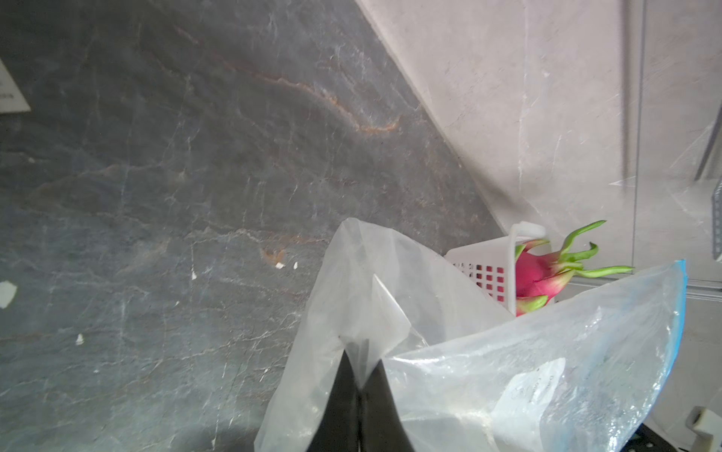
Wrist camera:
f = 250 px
Taking depth into account, the spot at (x=134, y=240) and the spot at (x=84, y=406) are 3.1 in apart.
From the camera's viewpoint, the farther of the spot at (x=84, y=406) and the spot at (x=364, y=342) is the spot at (x=84, y=406).
Measured from the camera, the spot at (x=509, y=289) is 11.5 in away.
The spot at (x=140, y=242) and the spot at (x=568, y=125) sit about 19.8 in from each other.
